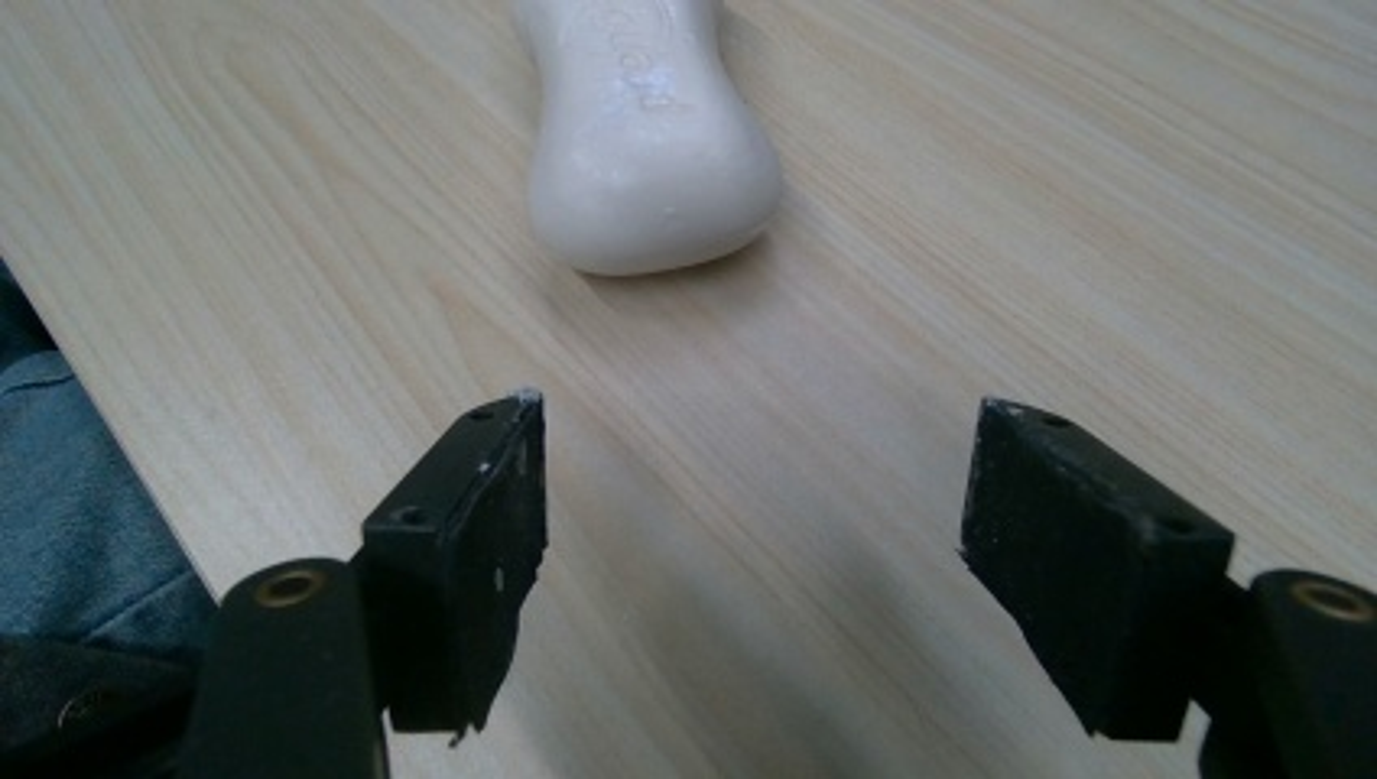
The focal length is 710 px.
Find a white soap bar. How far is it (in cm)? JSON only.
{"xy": [657, 186], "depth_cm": 13.3}
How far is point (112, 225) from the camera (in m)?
0.165
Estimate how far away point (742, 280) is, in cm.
15.2
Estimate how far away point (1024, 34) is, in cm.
17.6
